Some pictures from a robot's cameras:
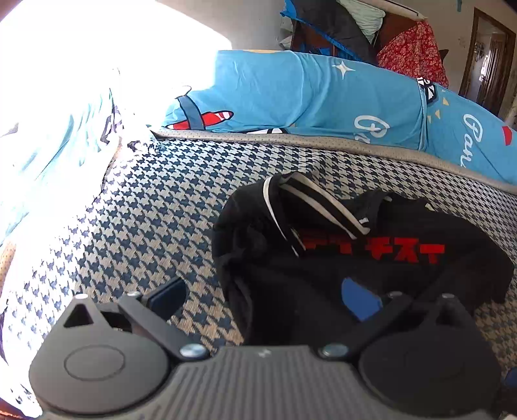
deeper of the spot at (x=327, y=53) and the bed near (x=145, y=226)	the spot at (x=327, y=53)
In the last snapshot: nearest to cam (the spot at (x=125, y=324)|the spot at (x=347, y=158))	the spot at (x=125, y=324)
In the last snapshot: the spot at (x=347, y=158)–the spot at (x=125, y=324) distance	429 millimetres
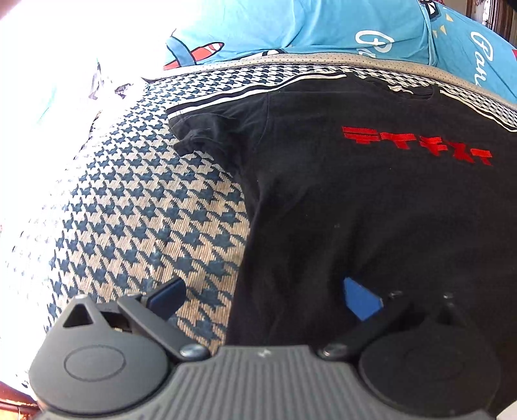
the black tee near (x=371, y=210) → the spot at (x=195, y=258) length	136 millimetres
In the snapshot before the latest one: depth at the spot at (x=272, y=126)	457 millimetres
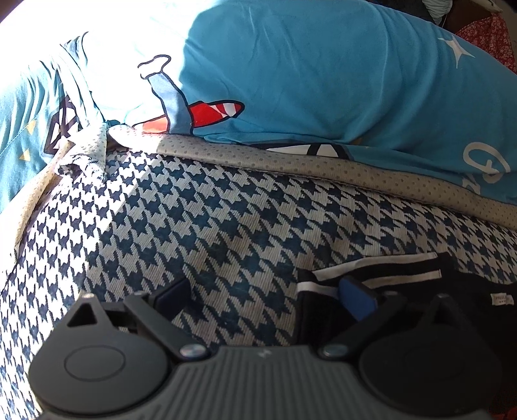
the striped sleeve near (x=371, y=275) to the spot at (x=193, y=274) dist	121 millimetres
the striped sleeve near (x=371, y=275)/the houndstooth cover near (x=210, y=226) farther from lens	the houndstooth cover
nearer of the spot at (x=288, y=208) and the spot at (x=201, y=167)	the spot at (x=288, y=208)
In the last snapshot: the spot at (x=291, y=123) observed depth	231 millimetres
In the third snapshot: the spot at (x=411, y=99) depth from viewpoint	178 millimetres
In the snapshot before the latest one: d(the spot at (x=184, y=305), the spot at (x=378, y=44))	501 millimetres
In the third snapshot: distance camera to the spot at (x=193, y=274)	158 millimetres
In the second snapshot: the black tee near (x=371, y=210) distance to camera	172 millimetres
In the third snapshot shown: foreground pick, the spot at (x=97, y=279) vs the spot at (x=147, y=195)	the spot at (x=97, y=279)
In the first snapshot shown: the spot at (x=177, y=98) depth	436 millimetres
